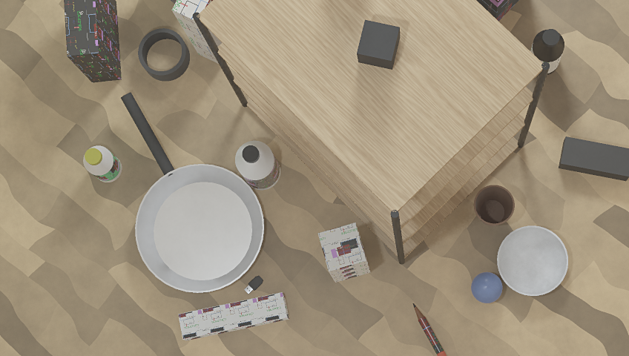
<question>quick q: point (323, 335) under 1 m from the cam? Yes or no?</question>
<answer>No.</answer>
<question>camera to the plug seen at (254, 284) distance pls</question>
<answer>The camera is separated from the plug seen at (254, 284) by 2.68 m.</answer>
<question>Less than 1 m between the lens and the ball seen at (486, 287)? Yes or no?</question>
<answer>No.</answer>
